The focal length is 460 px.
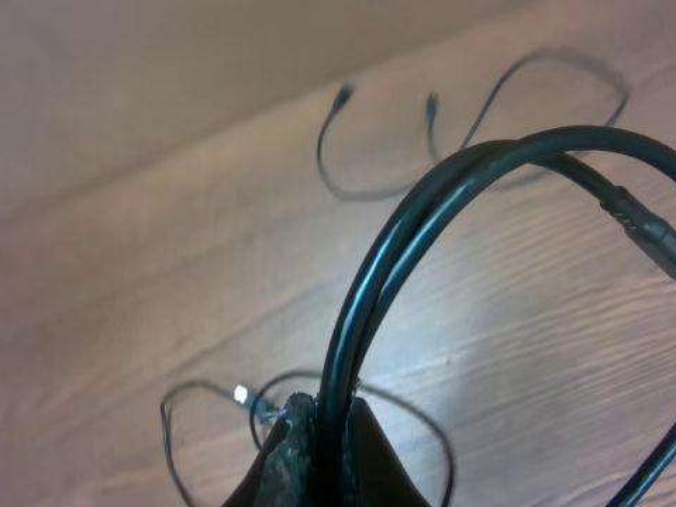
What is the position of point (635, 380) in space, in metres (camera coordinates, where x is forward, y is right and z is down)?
(0.449, 0.296, 0.126)

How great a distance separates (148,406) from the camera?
0.53 metres

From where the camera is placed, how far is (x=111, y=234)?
605 mm

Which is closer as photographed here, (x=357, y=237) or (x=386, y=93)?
(x=357, y=237)

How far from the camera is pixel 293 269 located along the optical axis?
1.790ft

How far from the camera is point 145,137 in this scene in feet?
1.94

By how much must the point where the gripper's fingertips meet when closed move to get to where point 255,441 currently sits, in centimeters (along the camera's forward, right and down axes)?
(40.3, -9.0, 17.0)

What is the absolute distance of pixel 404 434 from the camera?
0.47 m

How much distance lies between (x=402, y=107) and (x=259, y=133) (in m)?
0.19

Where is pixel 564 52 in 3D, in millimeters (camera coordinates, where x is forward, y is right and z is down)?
(565, 283, -251)

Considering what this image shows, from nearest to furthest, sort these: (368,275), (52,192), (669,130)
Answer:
(368,275) < (669,130) < (52,192)

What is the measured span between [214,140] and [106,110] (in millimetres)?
137

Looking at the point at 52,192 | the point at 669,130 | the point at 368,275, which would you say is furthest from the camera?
the point at 52,192

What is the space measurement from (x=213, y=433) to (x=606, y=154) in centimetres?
54.4

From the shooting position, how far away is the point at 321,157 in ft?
1.91

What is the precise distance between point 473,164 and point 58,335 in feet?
2.07

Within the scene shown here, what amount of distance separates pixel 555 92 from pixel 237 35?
382 millimetres

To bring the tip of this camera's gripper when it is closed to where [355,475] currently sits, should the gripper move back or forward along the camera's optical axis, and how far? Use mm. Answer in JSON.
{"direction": "back", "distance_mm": 32}

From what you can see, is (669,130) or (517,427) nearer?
(517,427)

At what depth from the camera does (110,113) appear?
21.09 inches

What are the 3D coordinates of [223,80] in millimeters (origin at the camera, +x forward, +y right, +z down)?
(553, -139, -210)

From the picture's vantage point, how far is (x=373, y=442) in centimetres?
7.0

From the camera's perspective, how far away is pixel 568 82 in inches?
21.75

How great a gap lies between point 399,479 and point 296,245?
0.50 m

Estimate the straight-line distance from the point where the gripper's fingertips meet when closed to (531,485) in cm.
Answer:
43.6

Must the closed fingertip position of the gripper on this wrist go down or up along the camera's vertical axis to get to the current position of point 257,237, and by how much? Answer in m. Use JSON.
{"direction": "up", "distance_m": 0.055}
